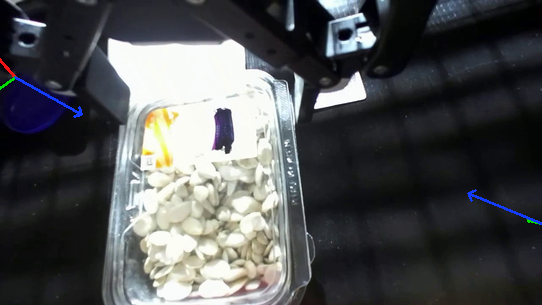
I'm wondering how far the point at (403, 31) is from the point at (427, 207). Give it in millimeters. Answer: approx 214 millimetres
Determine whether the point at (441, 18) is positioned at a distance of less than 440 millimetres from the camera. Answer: Yes
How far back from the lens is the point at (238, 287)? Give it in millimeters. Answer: The point at (238, 287) sits about 225 millimetres away.
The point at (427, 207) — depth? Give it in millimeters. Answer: It's about 261 millimetres away.
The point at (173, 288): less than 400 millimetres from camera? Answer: Yes
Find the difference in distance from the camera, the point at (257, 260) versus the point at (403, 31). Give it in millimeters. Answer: Depth difference is 152 millimetres.
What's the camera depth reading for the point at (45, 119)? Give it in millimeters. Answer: The camera is 359 millimetres from the point at (45, 119).
